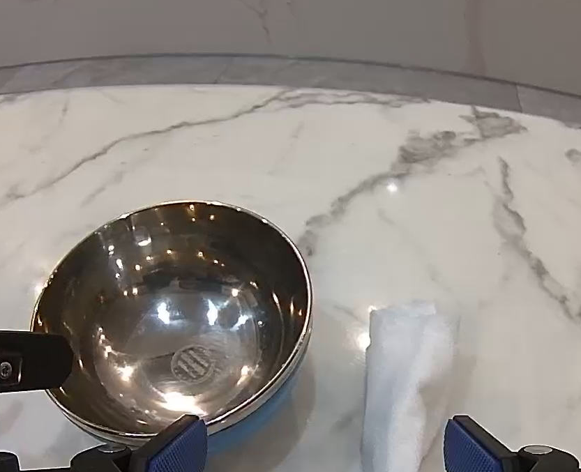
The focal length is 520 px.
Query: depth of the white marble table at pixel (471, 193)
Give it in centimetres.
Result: Around 37.4 cm
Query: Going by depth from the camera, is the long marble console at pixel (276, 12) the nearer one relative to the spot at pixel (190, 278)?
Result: No
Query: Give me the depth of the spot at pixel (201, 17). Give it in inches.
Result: Around 54.7 in
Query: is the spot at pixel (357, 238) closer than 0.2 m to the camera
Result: No
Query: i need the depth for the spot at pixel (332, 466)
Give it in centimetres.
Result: Around 23.6 cm
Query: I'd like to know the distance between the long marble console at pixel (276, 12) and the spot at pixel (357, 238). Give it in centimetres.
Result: Around 117.2 cm
